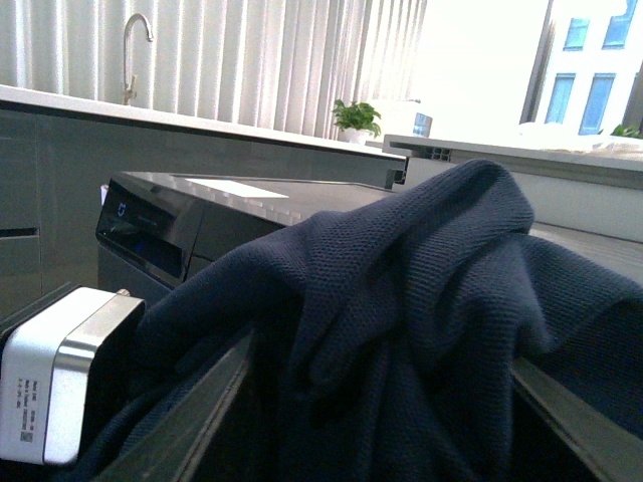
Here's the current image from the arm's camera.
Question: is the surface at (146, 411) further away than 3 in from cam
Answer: Yes.

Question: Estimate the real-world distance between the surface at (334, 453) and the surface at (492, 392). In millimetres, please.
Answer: 34 mm.

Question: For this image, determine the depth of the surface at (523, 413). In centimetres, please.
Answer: 7.1 cm.

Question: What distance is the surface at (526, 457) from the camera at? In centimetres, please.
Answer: 7.1 cm.

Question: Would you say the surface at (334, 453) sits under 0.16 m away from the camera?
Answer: Yes.

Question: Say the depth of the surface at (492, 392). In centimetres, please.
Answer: 6.9 cm.

